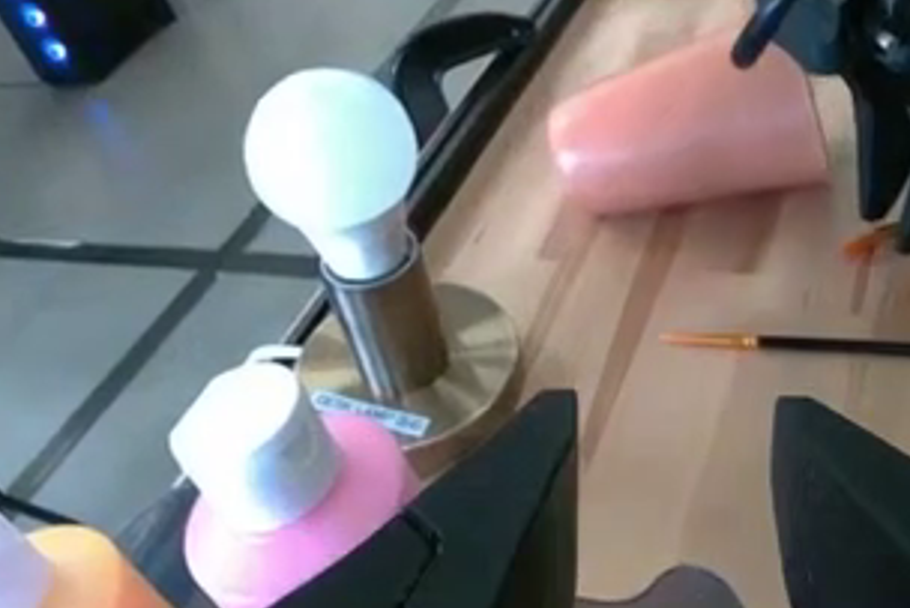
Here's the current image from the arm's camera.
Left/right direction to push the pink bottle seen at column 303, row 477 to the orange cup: right.
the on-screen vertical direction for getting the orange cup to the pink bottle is down
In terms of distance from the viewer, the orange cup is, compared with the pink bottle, farther.
